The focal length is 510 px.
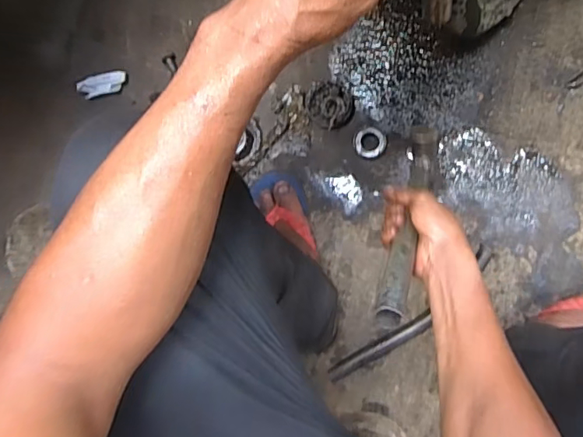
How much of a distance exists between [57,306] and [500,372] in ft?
1.086

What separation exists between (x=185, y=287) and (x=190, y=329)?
0.180ft

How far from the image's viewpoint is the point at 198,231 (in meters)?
0.332

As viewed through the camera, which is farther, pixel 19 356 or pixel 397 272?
pixel 397 272

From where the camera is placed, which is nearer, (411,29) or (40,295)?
(40,295)

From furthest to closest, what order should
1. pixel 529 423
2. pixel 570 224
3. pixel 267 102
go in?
pixel 267 102, pixel 570 224, pixel 529 423

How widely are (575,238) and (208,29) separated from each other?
2.117 feet

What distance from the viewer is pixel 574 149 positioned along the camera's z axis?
0.715 meters

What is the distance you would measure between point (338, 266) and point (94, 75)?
50.9cm

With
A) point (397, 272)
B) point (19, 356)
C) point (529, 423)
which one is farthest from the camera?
point (397, 272)

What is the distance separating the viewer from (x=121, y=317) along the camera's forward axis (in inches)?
12.34

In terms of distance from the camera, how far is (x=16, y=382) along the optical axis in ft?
0.989

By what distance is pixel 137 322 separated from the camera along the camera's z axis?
0.322 m

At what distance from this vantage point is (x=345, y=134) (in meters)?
0.789

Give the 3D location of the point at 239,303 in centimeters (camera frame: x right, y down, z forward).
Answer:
(-3.6, 6.2, 41.4)

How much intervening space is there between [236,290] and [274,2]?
218mm

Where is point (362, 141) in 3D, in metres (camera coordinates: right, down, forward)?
(0.112, -0.121, 0.768)

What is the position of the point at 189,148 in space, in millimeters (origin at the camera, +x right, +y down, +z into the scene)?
(-58, -43, 311)

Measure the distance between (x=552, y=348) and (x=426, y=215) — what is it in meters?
0.216

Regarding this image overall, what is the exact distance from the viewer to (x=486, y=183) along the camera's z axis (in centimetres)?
74.4

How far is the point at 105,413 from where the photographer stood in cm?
33.0

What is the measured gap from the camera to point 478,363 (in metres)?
0.436

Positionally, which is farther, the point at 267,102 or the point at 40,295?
the point at 267,102
